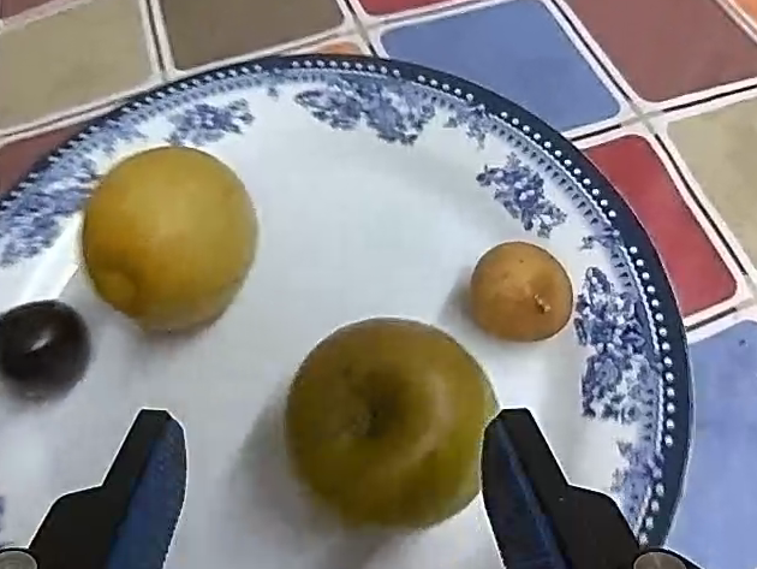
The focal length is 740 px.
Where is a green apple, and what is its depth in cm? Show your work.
Position in the image: (389, 424)
Opposite edges: (380, 530), (398, 320)
Size in pixels = √((398 - 380)² + (530 - 320)²) = 211 px
Real size ≈ 4.5 cm
Depth = focal length × real size / size in pixels = 740 × 4.5 / 211 = 15.8 cm
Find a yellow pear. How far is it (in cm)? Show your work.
Position in the image: (170, 255)
Opposite edges: (115, 309), (222, 162)
Size in pixels = √((222 - 115)² + (309 - 162)²) = 182 px
Real size ≈ 4.8 cm
Depth = focal length × real size / size in pixels = 740 × 4.8 / 182 = 19.5 cm
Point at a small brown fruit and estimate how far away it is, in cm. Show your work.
Position in the image: (518, 291)
Opposite edges: (466, 292), (573, 292)
Size in pixels = 573 - 466 = 107 px
Real size ≈ 2.8 cm
Depth = focal length × real size / size in pixels = 740 × 2.8 / 107 = 19.4 cm
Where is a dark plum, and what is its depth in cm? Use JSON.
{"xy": [41, 345], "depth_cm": 18.8}
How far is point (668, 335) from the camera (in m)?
0.180
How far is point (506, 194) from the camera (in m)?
0.217
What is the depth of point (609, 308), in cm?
19.0
